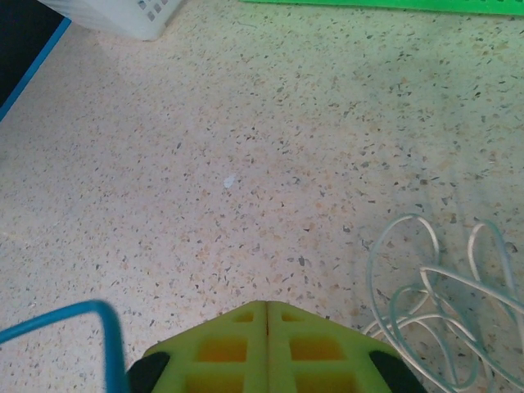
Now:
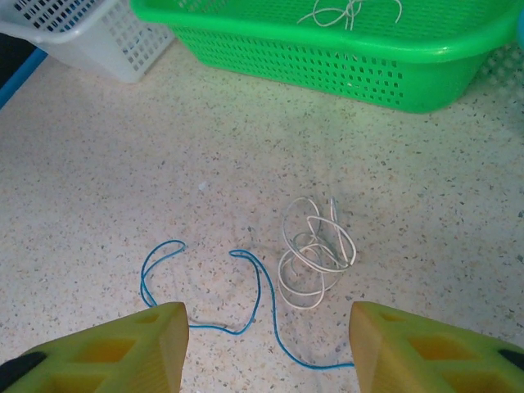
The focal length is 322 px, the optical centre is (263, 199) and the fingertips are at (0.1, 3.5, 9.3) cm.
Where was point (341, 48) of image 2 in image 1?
out of view
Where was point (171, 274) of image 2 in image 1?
[177, 325]
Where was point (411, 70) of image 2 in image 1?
out of view
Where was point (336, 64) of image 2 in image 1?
out of view
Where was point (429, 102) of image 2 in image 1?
out of view
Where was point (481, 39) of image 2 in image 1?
out of view
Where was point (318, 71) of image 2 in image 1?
out of view
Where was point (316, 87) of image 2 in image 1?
[420, 5]
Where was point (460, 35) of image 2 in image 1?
out of view
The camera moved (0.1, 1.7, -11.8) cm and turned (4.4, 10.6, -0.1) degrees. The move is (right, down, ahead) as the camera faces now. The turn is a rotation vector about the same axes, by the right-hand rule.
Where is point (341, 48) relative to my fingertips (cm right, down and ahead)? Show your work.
In image 1: out of view, so can't triangulate
Depth by eye ≈ 20.8 cm
Right of the camera ≈ 5.1 cm
Down from the camera ≈ -9.9 cm
From the fingertips = (right, down, depth) - fingertips = (5.1, -9.9, 20.8) - (0.1, 3.5, 9.3) = (5.0, -13.4, 11.5) cm
Between the fingers? no
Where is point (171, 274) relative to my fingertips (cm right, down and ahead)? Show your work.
In image 1: (177, 325)
Lens distortion: small
Without the rotation = (177, 325) rotated by (-4.4, -10.6, 0.1) degrees = (104, 365)
Shift in y = 365 - 274 = 91 px
Pixels from centre = 365 - 199 = 166 px
Depth = (focal length × move down - pixels from centre × move ahead) / shift = (322 × 1.7 - 166 × (-11.8)) / 91 = (547.4 - (-1958.8)) / 91 = 2506.2 / 91 = 27.5 cm
Right of the camera = (x - centre x) × depth / focal length = (171 - 263) × 27.5 / 322 = -7.9 cm
Down from the camera = (y - centre y) × depth / focal length = (274 - 199) × 27.5 / 322 = 6.4 cm
From the fingertips = (right, down, depth) - fingertips = (-7.9, 6.4, 27.5) - (0.1, 3.5, 9.3) = (-8.0, 2.9, 18.2) cm
Between the fingers? no
